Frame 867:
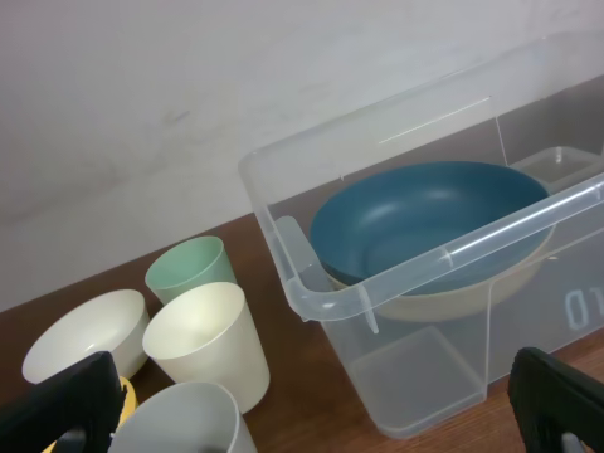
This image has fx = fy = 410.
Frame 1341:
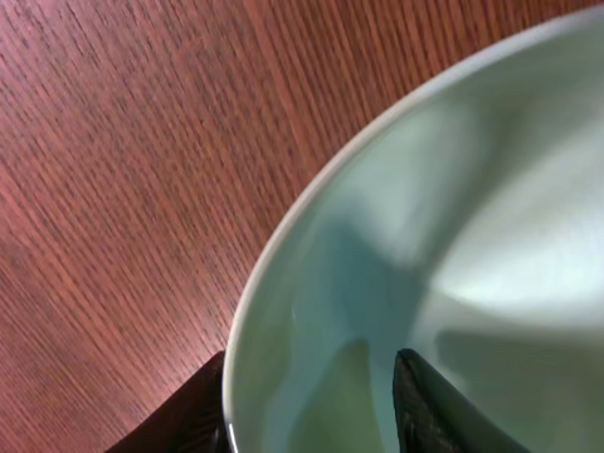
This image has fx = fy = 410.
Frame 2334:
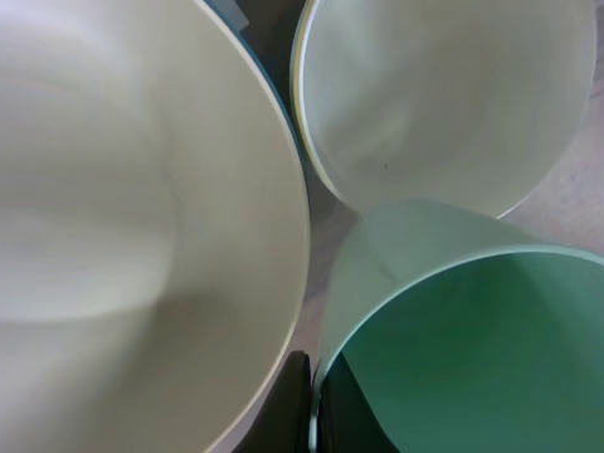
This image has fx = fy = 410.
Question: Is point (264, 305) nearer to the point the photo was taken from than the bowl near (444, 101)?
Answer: yes

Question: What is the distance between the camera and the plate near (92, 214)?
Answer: ~171 millimetres

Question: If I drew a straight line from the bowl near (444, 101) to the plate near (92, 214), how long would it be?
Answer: ~164 millimetres

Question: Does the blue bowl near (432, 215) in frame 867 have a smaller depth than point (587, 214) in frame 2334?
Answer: no

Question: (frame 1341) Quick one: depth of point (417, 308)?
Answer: ~105 millimetres

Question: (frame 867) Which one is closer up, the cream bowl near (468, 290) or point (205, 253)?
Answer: the cream bowl near (468, 290)

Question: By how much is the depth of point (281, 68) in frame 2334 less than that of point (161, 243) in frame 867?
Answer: 439 millimetres

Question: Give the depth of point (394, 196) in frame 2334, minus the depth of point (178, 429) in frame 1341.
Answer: 133 millimetres

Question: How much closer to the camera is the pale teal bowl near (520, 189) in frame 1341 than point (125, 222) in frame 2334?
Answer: 84 millimetres

